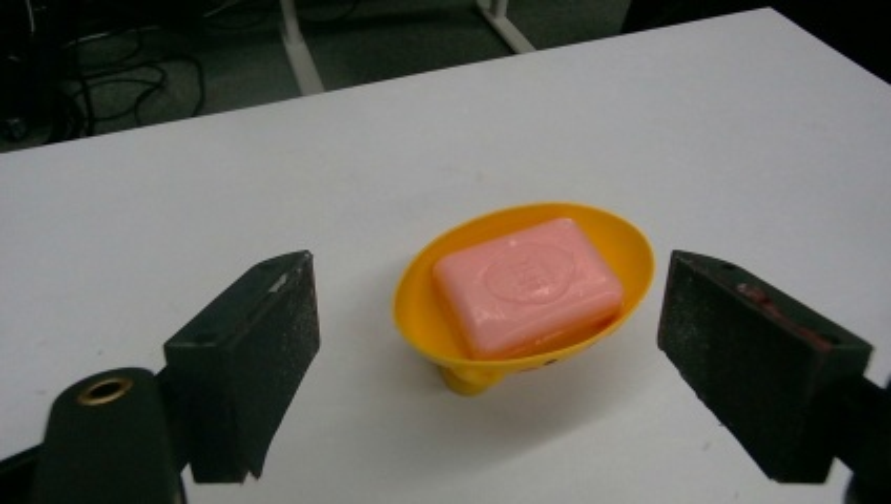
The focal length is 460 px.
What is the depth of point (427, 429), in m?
0.22
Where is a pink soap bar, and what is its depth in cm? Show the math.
Location: (530, 286)
Endpoints: (456, 316), (605, 267)
Apparent span = √((605 − 456)² + (316 − 267)²) = 157 px
Real span ≈ 7.2 cm
Depth = focal length × real span ÷ apparent span = 460 × 7.2 ÷ 157 = 21.1 cm
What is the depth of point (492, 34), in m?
1.71
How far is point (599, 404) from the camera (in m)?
0.23
